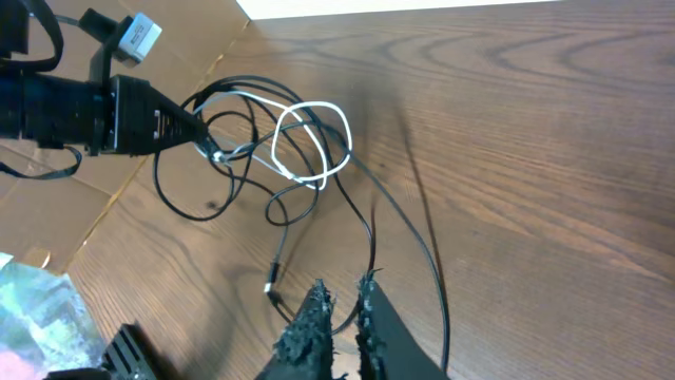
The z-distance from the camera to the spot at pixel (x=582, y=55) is 426 mm.
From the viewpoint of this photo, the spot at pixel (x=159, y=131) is 325 mm away.
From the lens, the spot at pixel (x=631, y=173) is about 341 mm away.
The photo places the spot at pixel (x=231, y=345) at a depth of 474 mm.
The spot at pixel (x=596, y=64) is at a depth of 412 mm.
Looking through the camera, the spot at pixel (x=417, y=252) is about 410 mm away.
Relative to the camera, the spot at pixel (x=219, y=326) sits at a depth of 500 mm.
